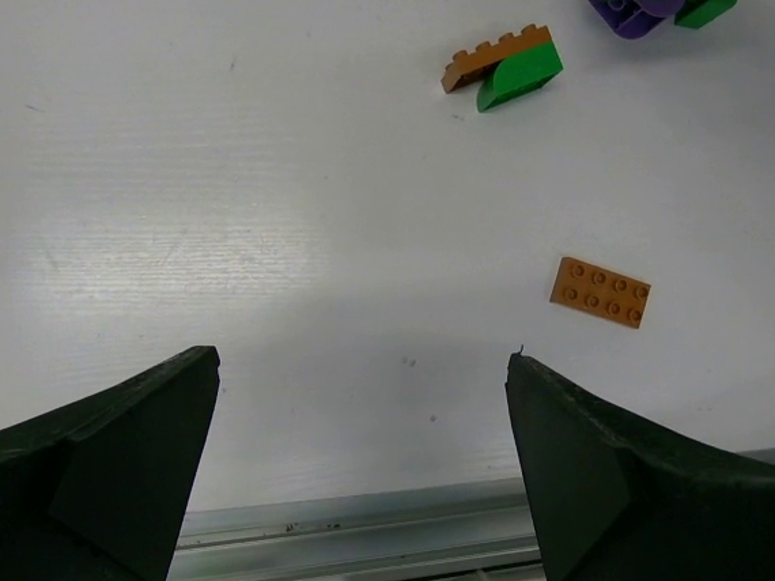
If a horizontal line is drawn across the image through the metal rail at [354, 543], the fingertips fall above it.
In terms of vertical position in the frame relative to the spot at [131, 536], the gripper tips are further up.
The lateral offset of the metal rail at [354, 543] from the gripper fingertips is 11 millimetres to the left.
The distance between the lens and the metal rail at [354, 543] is 348 millimetres.
